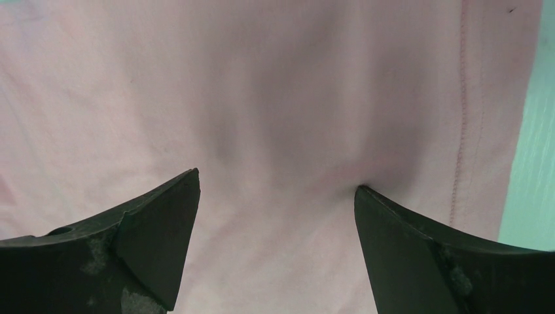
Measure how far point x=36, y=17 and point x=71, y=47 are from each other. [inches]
0.9 inches
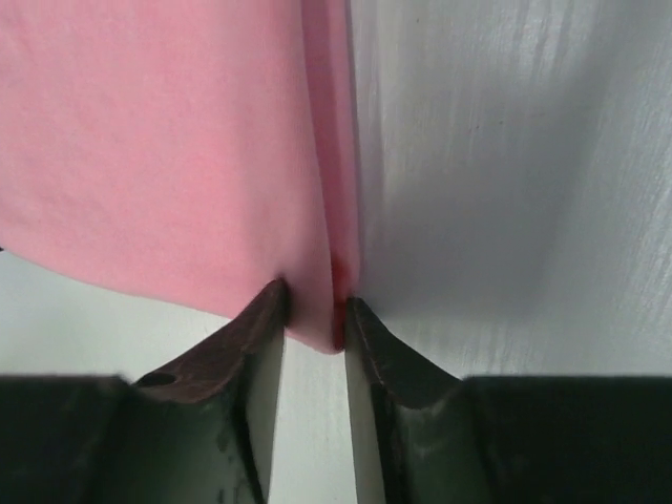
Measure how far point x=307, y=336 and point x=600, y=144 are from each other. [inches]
4.0 inches
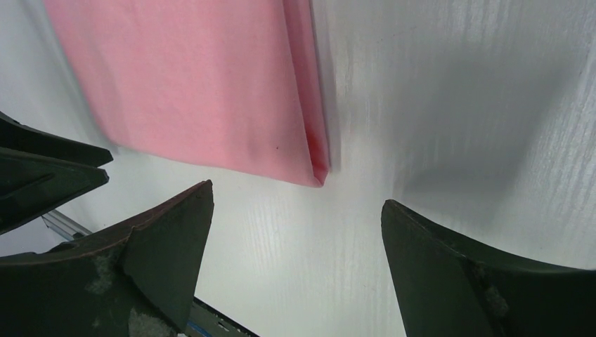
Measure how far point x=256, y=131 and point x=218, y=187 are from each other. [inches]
3.3 inches
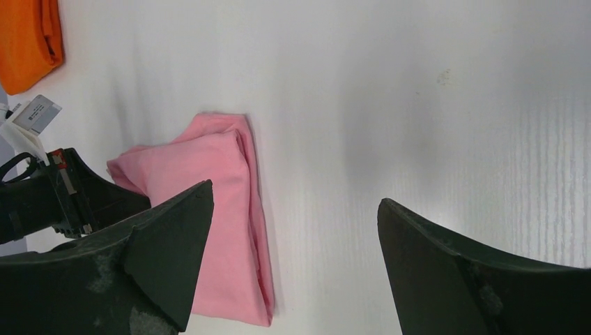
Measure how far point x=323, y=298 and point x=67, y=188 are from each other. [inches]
11.4 inches
